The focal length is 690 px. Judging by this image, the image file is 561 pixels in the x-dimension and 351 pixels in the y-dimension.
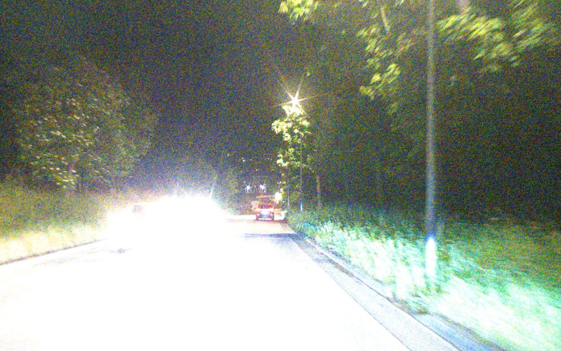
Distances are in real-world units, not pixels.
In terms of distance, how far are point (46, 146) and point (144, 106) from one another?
29.7ft

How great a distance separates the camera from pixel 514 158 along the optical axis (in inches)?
1048

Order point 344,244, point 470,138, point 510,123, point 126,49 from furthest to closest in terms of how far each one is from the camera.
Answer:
point 126,49 > point 470,138 > point 510,123 > point 344,244

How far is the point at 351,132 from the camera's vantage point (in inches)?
994

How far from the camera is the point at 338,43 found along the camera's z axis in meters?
19.8

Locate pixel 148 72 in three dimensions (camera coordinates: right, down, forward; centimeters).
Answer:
(-660, -491, 3424)

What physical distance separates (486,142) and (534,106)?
21.6ft

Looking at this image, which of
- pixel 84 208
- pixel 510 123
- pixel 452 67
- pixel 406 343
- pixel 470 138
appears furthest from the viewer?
pixel 470 138

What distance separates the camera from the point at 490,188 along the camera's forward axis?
3013 centimetres

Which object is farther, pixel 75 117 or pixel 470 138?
pixel 470 138

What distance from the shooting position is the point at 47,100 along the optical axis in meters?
26.9

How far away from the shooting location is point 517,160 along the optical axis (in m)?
27.0

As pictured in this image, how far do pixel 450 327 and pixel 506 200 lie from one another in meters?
21.7

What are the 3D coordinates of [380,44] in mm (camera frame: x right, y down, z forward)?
(2482, -3083, 17196)

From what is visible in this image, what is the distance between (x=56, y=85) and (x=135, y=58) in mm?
9066

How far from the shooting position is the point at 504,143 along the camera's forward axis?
2621 centimetres

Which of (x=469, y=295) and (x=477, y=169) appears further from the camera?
(x=477, y=169)

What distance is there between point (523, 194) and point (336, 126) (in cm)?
764

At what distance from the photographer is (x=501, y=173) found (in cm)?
2832

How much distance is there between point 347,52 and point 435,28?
26.4 ft

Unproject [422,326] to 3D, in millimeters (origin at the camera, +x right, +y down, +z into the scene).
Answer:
(1810, 1836, 8699)

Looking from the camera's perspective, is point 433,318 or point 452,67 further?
point 452,67

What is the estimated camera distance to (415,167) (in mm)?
43713
